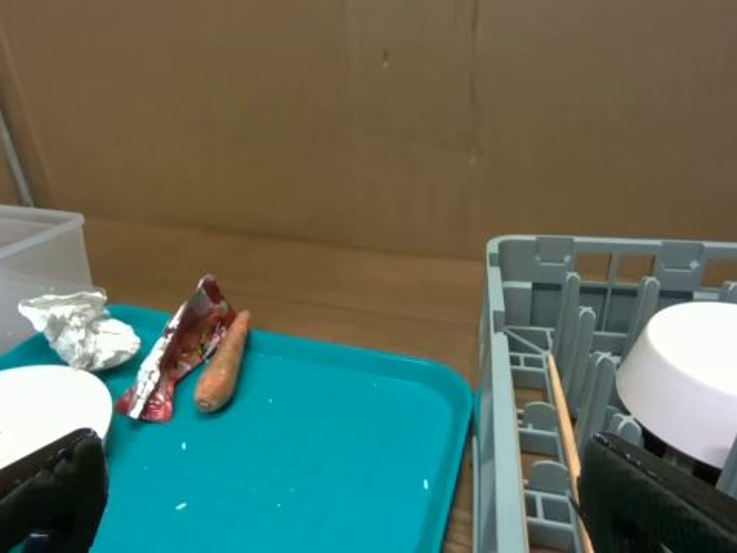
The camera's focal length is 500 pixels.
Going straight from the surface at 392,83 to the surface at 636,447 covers fifty-six centimetres.
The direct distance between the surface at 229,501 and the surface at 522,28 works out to fifty-one centimetres.
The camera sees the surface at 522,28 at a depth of fifty-one centimetres.
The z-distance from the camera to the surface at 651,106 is fifty-one centimetres.
